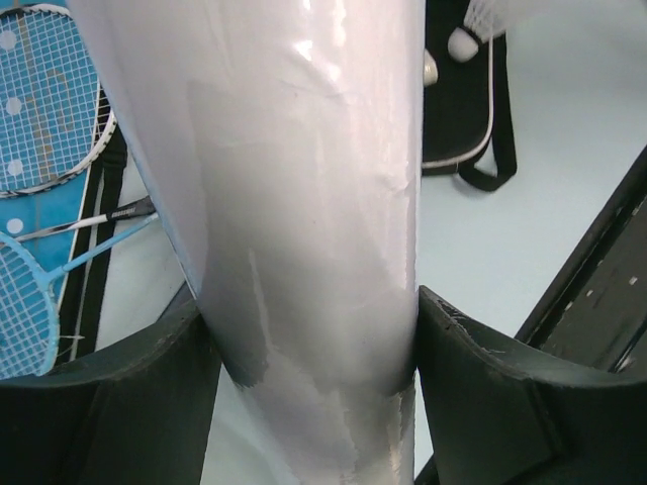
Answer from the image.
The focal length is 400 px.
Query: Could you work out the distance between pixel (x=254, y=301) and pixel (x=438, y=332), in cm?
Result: Roughly 5.3 cm in a straight line.
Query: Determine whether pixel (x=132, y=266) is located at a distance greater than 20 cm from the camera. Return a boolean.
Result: true
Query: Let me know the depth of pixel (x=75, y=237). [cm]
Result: 39.2 cm or so.
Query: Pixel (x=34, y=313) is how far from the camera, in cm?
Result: About 37.9 cm from the camera.
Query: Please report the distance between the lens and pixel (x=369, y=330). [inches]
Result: It's roughly 3.9 in from the lens.
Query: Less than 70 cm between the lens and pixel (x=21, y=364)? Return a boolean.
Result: true
